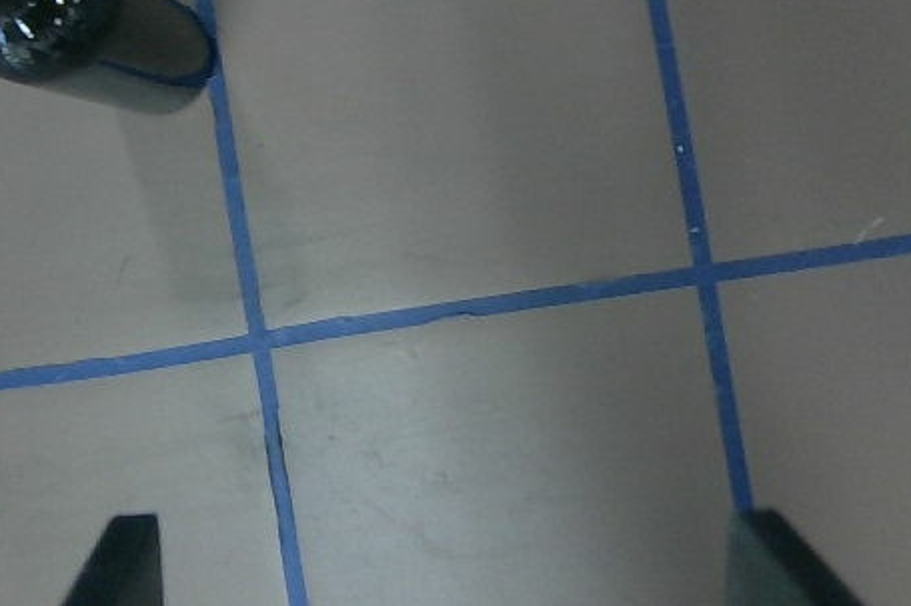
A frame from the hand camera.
The lateral and vertical move bringing the gripper in line with the bottle at (47, 7) is 13.0 cm left and 11.0 cm up.
The photo places the bottle at (47, 7) at a depth of 34.3 cm.
